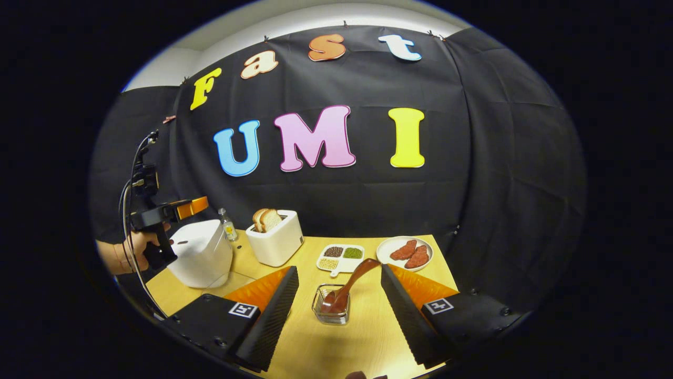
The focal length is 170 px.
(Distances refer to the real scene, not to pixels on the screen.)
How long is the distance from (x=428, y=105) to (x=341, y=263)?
802mm

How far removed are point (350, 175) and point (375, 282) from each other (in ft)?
1.599

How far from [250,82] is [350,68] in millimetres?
534

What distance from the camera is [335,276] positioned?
45.8cm

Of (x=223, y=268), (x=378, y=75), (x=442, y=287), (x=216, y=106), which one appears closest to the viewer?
(x=442, y=287)

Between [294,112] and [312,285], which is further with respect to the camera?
[294,112]

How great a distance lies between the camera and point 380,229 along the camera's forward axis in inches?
30.67

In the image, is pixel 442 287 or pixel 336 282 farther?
pixel 336 282

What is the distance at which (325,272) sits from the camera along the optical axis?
0.491 metres

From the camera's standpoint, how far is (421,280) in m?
0.100

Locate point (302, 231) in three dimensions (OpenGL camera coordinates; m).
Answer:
(-0.184, -0.228, -0.853)

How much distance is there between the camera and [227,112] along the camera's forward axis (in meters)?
0.690

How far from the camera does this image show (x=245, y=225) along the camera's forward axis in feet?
2.978

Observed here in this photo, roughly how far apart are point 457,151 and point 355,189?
1.717ft

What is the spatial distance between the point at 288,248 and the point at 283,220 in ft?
0.395

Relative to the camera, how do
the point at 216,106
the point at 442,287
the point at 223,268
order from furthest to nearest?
the point at 216,106
the point at 223,268
the point at 442,287

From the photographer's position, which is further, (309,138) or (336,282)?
(309,138)

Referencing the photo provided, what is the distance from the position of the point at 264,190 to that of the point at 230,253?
407mm

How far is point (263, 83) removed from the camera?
62.0 cm

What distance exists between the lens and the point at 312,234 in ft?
2.788

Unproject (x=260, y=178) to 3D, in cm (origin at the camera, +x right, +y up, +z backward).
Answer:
(-39.2, 8.9, -79.1)

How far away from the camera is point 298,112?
658mm

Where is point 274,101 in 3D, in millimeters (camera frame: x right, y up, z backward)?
(-300, 499, -650)
